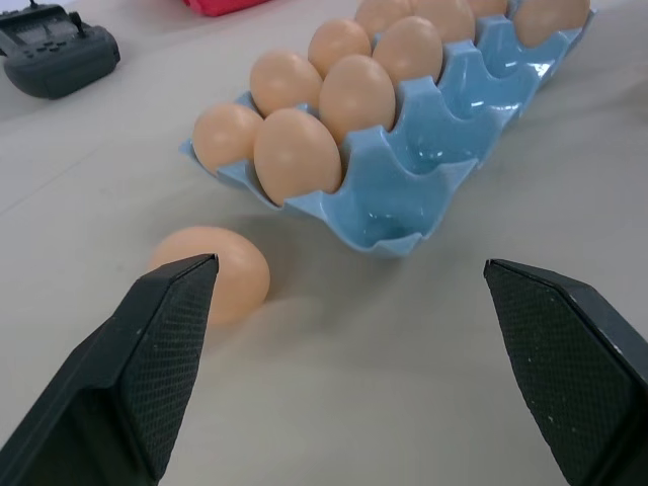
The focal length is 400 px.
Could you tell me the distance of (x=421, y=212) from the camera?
0.177m

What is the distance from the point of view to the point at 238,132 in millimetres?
192

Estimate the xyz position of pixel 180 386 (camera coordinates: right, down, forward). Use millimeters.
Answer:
(-28, 28, 77)

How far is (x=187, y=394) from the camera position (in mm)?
82

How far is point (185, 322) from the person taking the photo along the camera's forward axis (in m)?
0.080

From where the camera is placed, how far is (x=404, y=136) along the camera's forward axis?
7.84 inches

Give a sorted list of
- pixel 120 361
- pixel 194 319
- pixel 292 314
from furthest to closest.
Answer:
pixel 292 314 → pixel 194 319 → pixel 120 361

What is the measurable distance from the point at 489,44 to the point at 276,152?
163 millimetres

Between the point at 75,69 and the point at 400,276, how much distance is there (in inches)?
13.75

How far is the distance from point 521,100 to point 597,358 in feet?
0.623

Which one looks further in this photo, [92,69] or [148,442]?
[92,69]

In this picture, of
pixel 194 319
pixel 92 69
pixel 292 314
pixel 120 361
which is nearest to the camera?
pixel 120 361

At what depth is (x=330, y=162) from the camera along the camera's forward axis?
0.177 m

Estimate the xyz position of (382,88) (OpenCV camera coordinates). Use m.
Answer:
(0.028, -0.075, 0.192)

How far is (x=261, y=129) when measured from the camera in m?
0.180

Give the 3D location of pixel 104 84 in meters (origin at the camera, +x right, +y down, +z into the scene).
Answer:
(-0.204, -0.149, 0.367)

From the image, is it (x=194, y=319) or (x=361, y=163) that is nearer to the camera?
(x=194, y=319)

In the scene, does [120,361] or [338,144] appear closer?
[120,361]

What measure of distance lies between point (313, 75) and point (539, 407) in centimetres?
19.1

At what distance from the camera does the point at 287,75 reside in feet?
0.688

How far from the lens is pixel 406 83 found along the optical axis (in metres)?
0.200

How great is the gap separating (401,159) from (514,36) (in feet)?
0.424

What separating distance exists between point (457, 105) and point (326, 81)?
0.243ft
